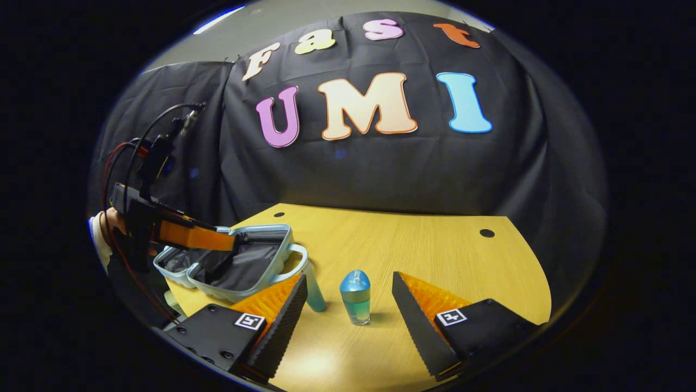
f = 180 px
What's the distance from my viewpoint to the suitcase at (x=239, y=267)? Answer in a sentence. The image puts the suitcase at (x=239, y=267) at a depth of 39.3 centimetres.
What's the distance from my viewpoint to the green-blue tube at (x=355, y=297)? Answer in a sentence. The image puts the green-blue tube at (x=355, y=297) at a depth of 19.8 centimetres.
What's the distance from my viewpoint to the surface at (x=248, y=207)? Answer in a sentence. The image puts the surface at (x=248, y=207) at a depth of 101.7 centimetres.
